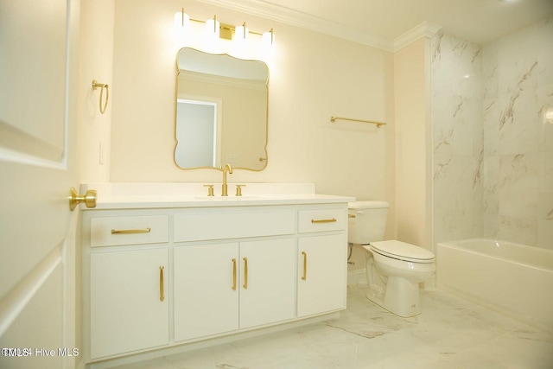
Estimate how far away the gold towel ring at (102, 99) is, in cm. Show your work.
Opposite edges: (94, 79), (104, 113)
Real size ≈ 18.3 cm
Size in pixels = √((104 - 94)² + (113 - 79)²) = 35 px
Focal length ≈ 270 px
Depth = focal length · real size / size in pixels = 270 · 18.3 / 35 = 141.2 cm
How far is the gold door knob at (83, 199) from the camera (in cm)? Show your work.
Opposite edges: (69, 199), (96, 199)
Real size ≈ 6.4 cm
Size in pixels = 96 - 69 = 27 px
Depth = focal length · real size / size in pixels = 270 · 6.4 / 27 = 64.0 cm
